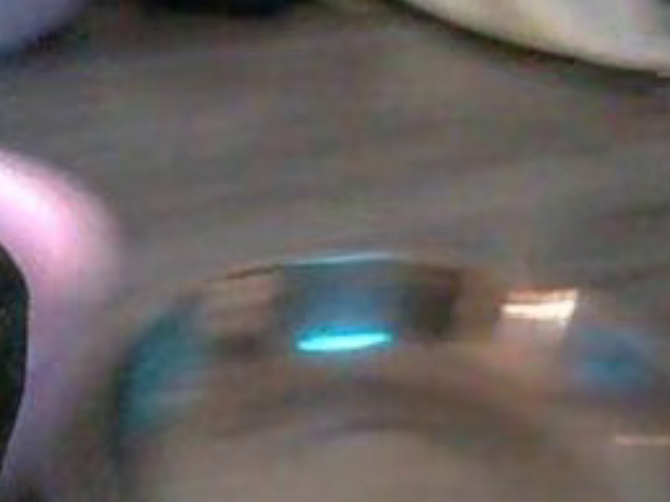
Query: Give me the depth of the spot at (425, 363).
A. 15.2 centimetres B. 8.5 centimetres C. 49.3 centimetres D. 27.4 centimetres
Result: D.
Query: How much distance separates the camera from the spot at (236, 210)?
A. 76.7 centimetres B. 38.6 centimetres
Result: B.
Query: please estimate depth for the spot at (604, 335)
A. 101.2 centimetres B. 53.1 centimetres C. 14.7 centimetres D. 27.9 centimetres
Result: D.
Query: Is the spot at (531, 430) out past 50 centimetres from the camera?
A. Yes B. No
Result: B.
